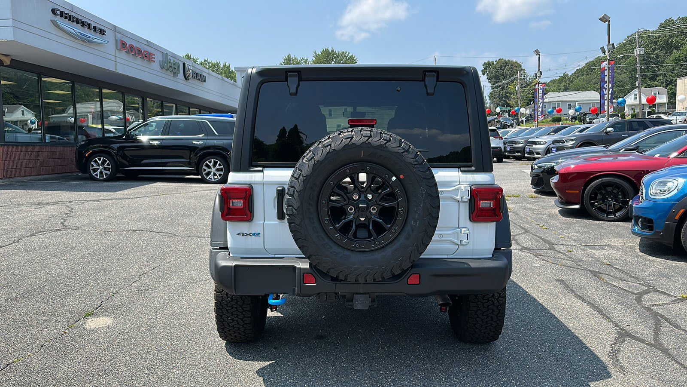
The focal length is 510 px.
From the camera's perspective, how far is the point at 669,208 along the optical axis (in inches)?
229

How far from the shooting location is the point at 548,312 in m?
4.24

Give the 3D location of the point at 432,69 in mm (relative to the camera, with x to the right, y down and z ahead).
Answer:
(569, -794, 3230)

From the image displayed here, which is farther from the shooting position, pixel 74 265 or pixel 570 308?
pixel 74 265

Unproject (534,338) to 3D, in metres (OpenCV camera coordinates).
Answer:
(1.40, 1.06, 3.71)

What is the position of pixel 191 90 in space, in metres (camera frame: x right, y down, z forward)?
(-7.11, -4.78, 23.62)

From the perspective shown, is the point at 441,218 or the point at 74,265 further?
the point at 74,265

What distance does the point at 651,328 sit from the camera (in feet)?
12.8

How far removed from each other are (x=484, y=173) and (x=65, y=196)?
9.80m

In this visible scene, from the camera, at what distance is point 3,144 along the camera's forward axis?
1340cm

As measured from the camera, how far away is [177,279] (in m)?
5.10

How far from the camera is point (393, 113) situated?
10.8 feet

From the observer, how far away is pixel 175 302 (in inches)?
175

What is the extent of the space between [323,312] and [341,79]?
200cm

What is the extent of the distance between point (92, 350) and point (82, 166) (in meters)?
11.7

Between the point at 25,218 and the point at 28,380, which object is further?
the point at 25,218

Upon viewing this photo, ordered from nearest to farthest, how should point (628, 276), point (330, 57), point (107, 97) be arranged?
point (628, 276), point (107, 97), point (330, 57)

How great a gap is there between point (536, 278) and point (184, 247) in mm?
4202

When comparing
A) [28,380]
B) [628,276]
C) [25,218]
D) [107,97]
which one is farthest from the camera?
[107,97]

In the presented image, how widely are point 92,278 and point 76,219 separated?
3477 mm

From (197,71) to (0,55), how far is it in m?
11.6

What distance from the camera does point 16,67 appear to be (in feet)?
46.2

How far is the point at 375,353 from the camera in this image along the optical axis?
3.46 m
